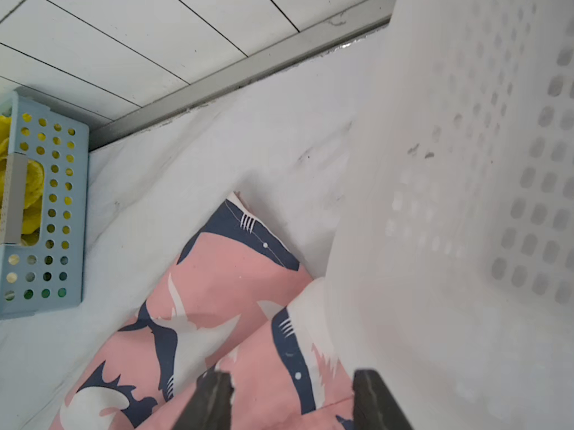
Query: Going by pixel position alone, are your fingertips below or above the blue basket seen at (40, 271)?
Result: Below.
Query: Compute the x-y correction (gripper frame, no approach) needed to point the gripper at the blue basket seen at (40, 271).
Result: 24.3 cm left / 14.3 cm down.
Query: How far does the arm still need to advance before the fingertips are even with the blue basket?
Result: ~21.5 cm.
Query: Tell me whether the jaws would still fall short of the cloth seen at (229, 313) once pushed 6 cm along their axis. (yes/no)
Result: Yes.
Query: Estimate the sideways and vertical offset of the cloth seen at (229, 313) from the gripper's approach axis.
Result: 5.4 cm left / 13.1 cm down.
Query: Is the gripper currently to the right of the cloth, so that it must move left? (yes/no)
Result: Yes.
